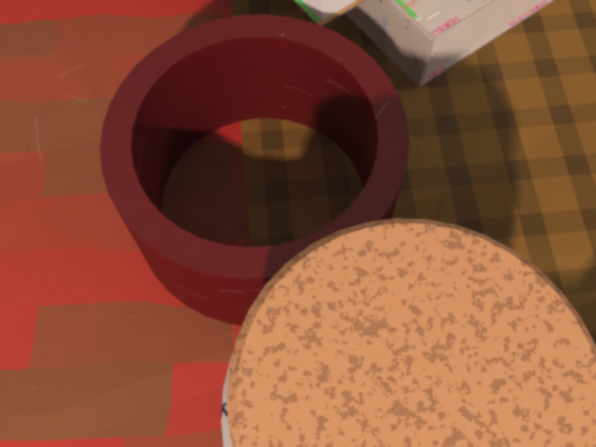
the surface at [241, 228] distance from lens	9.7 inches
lens-to-surface at [156, 35] distance	11.3 inches
depth reading for the surface at [117, 170]	7.9 inches
farther from camera (the surface at [331, 285] vs the surface at [164, 148])	the surface at [164, 148]
depth of the surface at [17, 371]	8.9 inches
the surface at [368, 434] range from camera	4.5 inches
